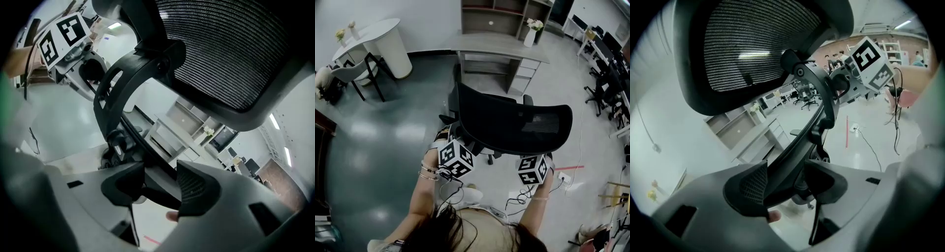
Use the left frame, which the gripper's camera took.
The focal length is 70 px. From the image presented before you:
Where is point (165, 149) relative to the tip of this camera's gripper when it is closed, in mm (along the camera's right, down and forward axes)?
(127, 392, 1224)

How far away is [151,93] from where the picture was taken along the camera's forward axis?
1590mm

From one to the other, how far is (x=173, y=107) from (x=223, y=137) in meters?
3.944

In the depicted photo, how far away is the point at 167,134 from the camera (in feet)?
4.773

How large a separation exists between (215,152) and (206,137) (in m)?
3.505

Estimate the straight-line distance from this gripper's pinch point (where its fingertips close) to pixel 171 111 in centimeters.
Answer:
137.3

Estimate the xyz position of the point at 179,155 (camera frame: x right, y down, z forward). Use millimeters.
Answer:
(323, 468, 1089)

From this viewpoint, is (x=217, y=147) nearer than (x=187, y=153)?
No

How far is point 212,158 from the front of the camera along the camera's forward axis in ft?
9.834

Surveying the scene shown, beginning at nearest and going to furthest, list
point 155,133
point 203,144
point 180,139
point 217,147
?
point 180,139
point 203,144
point 155,133
point 217,147

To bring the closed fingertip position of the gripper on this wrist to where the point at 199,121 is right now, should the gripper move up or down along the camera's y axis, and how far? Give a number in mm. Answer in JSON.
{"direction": "up", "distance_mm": 113}

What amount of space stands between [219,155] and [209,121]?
376.0 cm

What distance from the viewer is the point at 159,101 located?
1532mm

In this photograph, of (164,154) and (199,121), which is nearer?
(199,121)

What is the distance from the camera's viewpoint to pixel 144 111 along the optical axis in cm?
176.7

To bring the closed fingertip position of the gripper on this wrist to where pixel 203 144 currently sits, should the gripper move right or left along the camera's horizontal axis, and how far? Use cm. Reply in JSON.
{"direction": "right", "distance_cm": 81.7}

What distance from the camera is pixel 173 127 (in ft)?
3.715

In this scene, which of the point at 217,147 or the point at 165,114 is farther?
the point at 217,147

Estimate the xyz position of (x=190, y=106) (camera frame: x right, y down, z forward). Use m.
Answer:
(0.555, -0.331, 1.207)

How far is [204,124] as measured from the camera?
1112mm

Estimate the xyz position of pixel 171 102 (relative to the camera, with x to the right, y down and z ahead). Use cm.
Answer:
(25.4, -45.4, 141.4)

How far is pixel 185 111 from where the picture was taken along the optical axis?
1306mm

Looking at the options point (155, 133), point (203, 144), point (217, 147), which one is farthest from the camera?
point (217, 147)

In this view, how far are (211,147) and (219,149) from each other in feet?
1.930

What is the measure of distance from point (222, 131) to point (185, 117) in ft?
11.592

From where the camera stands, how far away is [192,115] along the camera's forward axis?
4.122ft

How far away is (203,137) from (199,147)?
19.0cm
